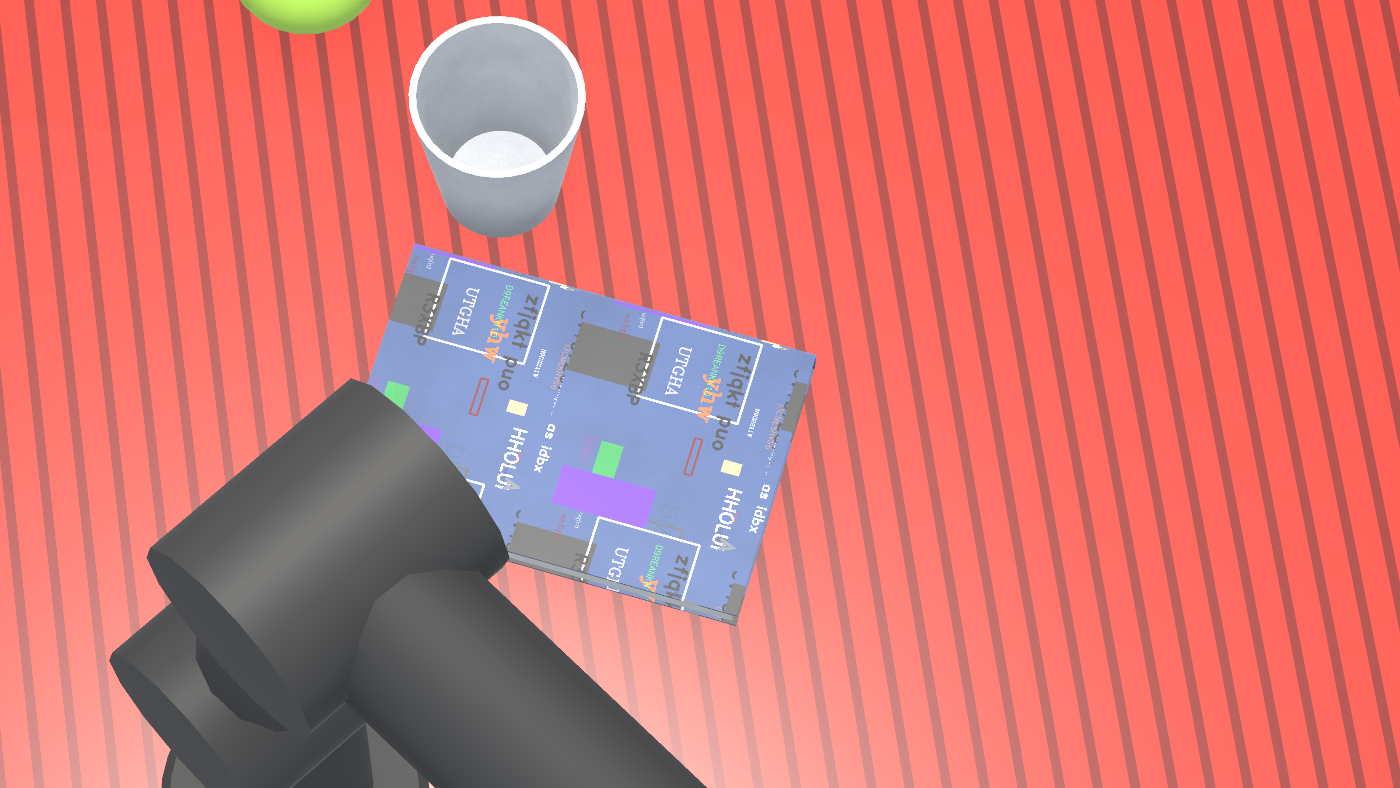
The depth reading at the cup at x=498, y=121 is 7.5 ft.
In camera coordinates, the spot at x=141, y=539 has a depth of 7.3 ft.
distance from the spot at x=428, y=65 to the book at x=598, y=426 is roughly 0.5 ft
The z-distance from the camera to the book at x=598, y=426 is 7.3 ft.
